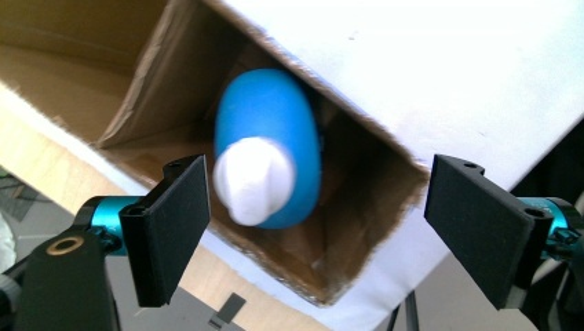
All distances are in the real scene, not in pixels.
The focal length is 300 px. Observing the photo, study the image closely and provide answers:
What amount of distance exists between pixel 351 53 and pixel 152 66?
0.201 meters

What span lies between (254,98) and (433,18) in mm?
223

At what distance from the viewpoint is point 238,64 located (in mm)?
294

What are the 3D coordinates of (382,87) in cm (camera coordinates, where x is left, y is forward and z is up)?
(-8.9, 29.5, 7.7)

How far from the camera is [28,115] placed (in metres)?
0.347

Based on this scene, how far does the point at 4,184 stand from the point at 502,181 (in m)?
1.582

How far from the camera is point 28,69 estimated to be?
17.7 centimetres

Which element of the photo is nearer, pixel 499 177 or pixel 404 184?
pixel 404 184

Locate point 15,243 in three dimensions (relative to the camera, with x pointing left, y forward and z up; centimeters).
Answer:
(113.1, 121.6, -31.8)

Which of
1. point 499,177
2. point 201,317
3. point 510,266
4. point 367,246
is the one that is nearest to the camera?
point 510,266

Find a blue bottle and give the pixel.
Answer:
(267, 146)

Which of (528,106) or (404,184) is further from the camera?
(528,106)

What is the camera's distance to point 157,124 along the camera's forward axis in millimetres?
200

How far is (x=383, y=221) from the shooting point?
0.166m

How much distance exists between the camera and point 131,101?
15.0 centimetres

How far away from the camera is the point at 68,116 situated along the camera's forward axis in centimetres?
16.4

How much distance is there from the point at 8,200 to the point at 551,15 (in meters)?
1.641

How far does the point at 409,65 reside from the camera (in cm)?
28.8
